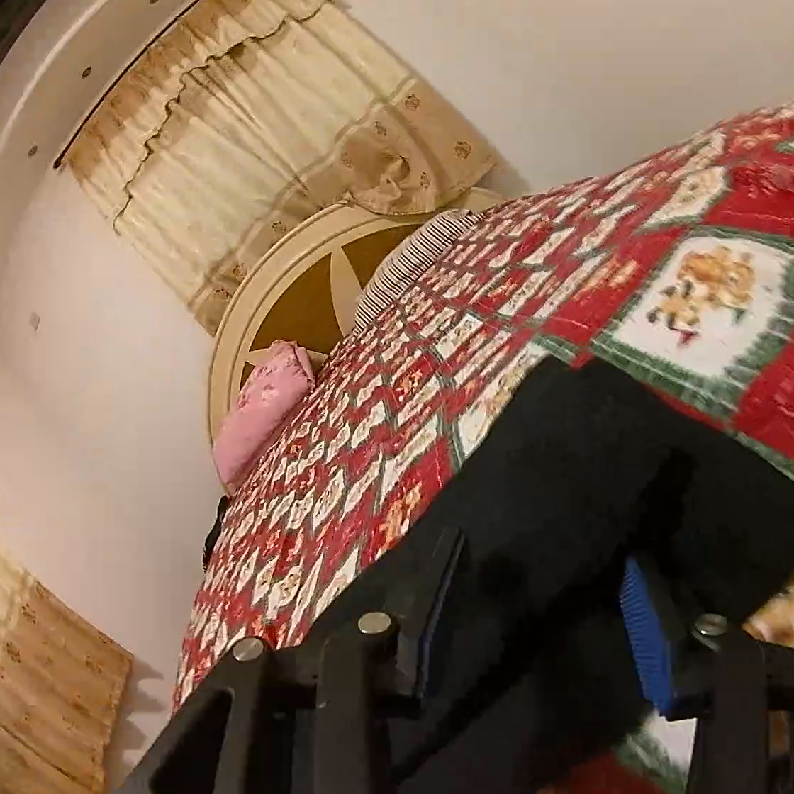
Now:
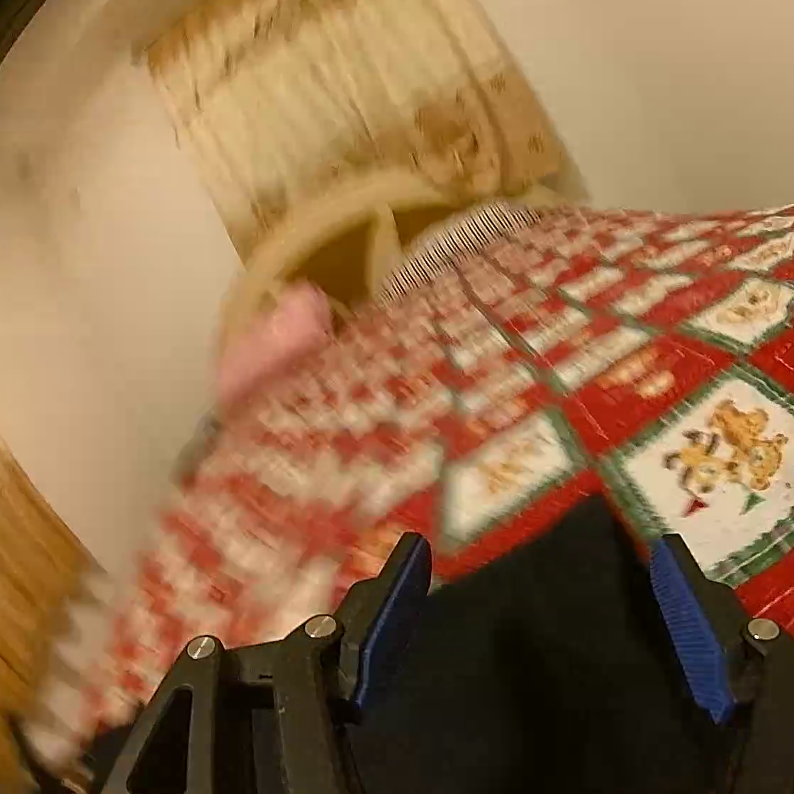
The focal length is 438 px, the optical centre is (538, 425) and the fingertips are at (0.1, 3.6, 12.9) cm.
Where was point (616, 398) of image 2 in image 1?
[591, 299]
